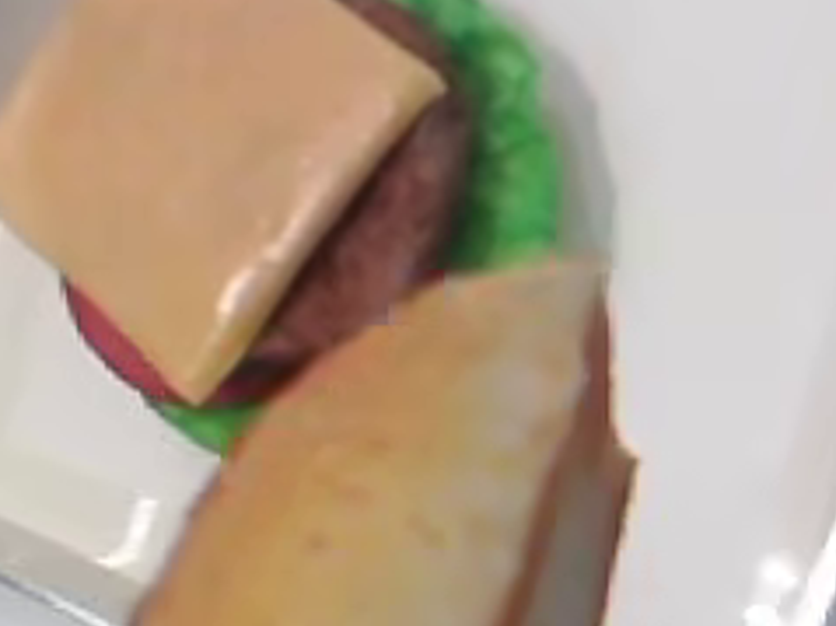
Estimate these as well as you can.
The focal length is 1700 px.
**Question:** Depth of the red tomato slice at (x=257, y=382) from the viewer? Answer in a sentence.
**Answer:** It's about 14.7 in away.

